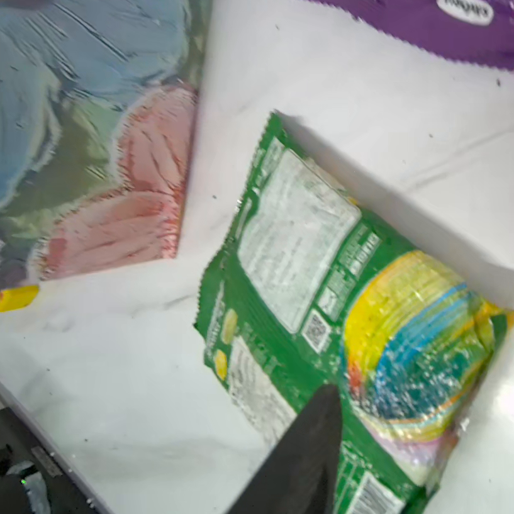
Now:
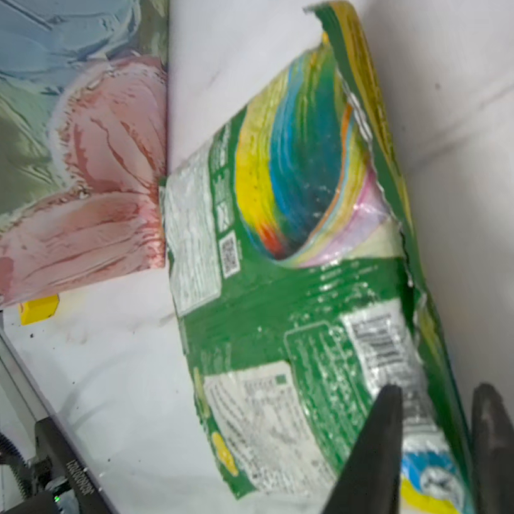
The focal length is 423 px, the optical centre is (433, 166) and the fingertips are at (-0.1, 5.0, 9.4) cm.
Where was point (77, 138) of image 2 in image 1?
[129, 146]
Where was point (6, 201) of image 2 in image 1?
[70, 192]
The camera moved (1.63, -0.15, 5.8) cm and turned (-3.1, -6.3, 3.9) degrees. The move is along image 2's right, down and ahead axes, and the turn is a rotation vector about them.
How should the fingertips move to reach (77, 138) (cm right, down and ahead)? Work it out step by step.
In image 1: (129, 146)
Lens distortion: small
Corrected for the turn = (129, 146) rotated by (3.1, 6.3, -3.9) degrees = (193, 143)
Disparity in x = 193 − 77 = 116 px
Pixels from centre = 193 − 433 = -240 px
Depth = (focal length × move right − pixels from centre × move ahead) / disparity = (423 × 1.63 − (-240) × 5.8) / 116 = (689.49 − (-1392)) / 116 = 2081.49 / 116 = 17.9 cm
Right of the camera = (x − centre x) × depth / focal length = (77 − 433) × 17.9 / 423 = -15.1 cm
Down from the camera = (y − centre y) × depth / focal length = (138 − 166) × 17.9 / 423 = -1.2 cm
Offset = (right, down, depth) − fingertips = (-15.1, -1.2, 17.9) − (-0.1, 5.0, 9.4) = (-15.0, -6.2, 8.5) cm
Would the fingertips close on that exact spot? no
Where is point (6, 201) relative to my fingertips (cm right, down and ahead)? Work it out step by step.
In image 1: (70, 192)
Lens distortion: small
Corrected for the turn = (70, 192) rotated by (3.1, 6.3, -3.9) degrees = (147, 189)
Disparity in x = 147 − 6 = 141 px
Pixels from centre = 147 − 433 = -286 px
Depth = (focal length × move right − pixels from centre × move ahead) / disparity = (423 × 1.63 − (-286) × 5.8) / 141 = (689.49 − (-1658.8)) / 141 = 2348.29 / 141 = 16.7 cm
Right of the camera = (x − centre x) × depth / focal length = (6 − 433) × 16.7 / 423 = -16.9 cm
Down from the camera = (y − centre y) × depth / focal length = (201 − 166) × 16.7 / 423 = 1.4 cm
Offset = (right, down, depth) − fingertips = (-16.9, 1.4, 16.7) − (-0.1, 5.0, 9.4) = (-16.8, -3.6, 7.3) cm
Would the fingertips close on that exact spot? no
